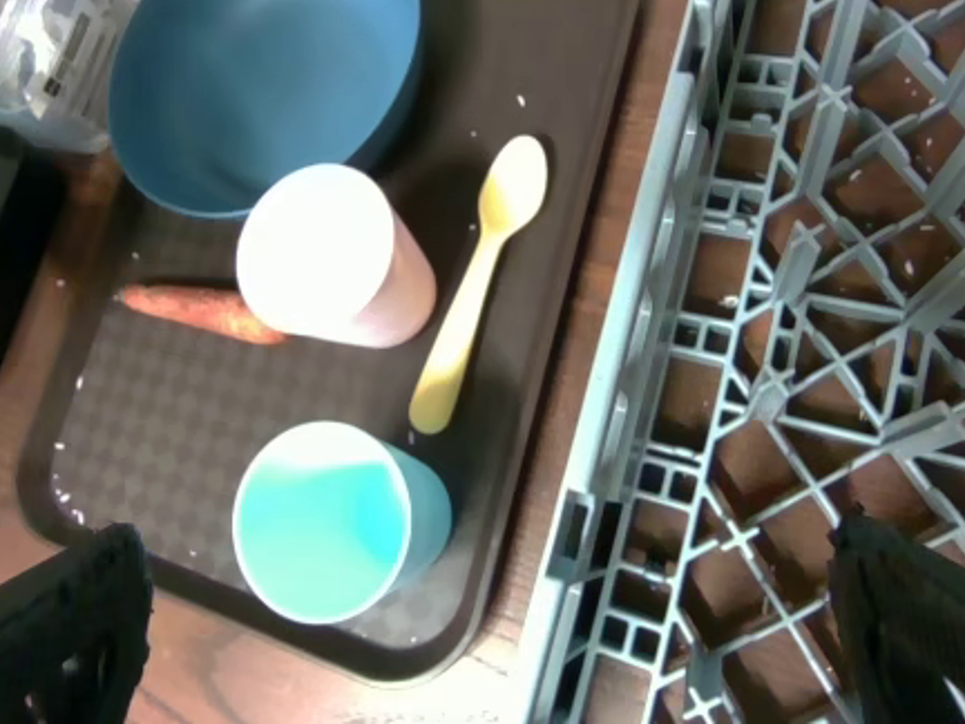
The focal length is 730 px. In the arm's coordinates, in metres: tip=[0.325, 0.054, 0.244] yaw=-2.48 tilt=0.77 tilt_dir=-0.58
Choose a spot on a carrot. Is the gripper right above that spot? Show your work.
Carrot: pixel (211, 309)
Where the gripper would land: (642, 550)
Error right in the image ≈ -0.223 m
Error up in the image ≈ 0.124 m
Image right, in the arm's axes = (cos(yaw), sin(yaw)) = (cos(-2.48), sin(-2.48)) = (-0.789, -0.614)
Image up, in the arm's axes = (-sin(yaw), cos(yaw)) = (0.614, -0.789)
Move = error right × image right + error up × image up = -0.223 × (-0.789, -0.614) + 0.124 × (0.614, -0.789) = (0.252, 0.039) m
Target = tip + move = (0.325, 0.054) + (0.252, 0.039) = (0.577, 0.093) m
Distance to move = √(0.252² + 0.039²) = 0.255 m
Lined up (within 0.02 m)? 0.255 ≥ 0.02, so no
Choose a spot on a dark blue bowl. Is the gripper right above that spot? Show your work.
Dark blue bowl: pixel (266, 61)
Where the gripper would land: (642, 550)
Error right in the image ≈ -0.215 m
Error up in the image ≈ 0.293 m
Image right, in the arm's axes = (cos(yaw), sin(yaw)) = (cos(-2.48), sin(-2.48)) = (-0.789, -0.614)
Image up, in the arm's axes = (-sin(yaw), cos(yaw)) = (0.614, -0.789)
Move = error right × image right + error up × image up = -0.215 × (-0.789, -0.614) + 0.293 × (0.614, -0.789) = (0.350, -0.099) m
Target = tip + move = (0.325, 0.054) + (0.350, -0.099) = (0.675, -0.045) m
Distance to move = √(0.350² + (-0.099)²) = 0.364 m
Lined up (within 0.02 m)? 0.364 ≥ 0.02, so no
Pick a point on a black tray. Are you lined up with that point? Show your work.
Black tray: pixel (173, 398)
Where the gripper would land: (642, 550)
Error right in the image ≈ -0.262 m
Error up in the image ≈ 0.081 m
Image right, in the arm's axes = (cos(yaw), sin(yaw)) = (cos(-2.48), sin(-2.48)) = (-0.789, -0.614)
Image up, in the arm's axes = (-sin(yaw), cos(yaw)) = (0.614, -0.789)
Move = error right × image right + error up × image up = -0.262 × (-0.789, -0.614) + 0.081 × (0.614, -0.789) = (0.256, 0.097) m
Target = tip + move = (0.325, 0.054) + (0.256, 0.097) = (0.581, 0.151) m
Distance to move = √(0.256² + 0.097²) = 0.274 m
Lined up (within 0.02 m)? 0.274 ≥ 0.02, so no
